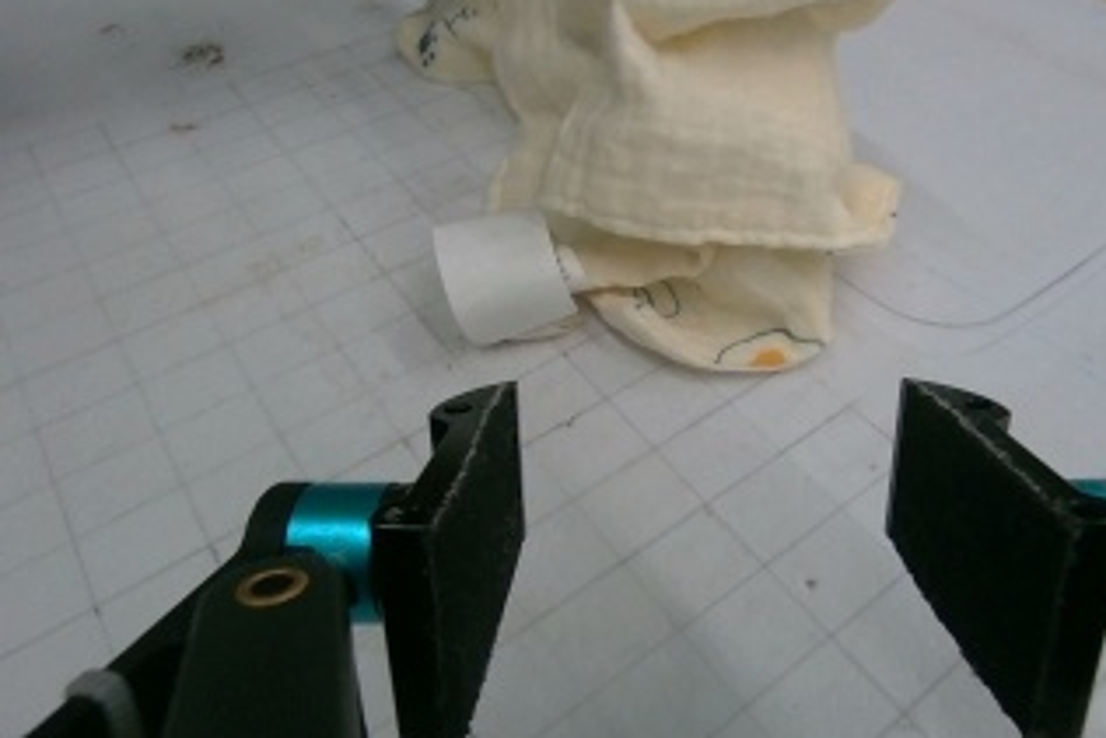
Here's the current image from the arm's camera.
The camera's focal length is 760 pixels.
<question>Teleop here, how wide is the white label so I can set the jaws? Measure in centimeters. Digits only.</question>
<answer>2.9</answer>
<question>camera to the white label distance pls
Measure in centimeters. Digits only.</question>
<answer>19.7</answer>
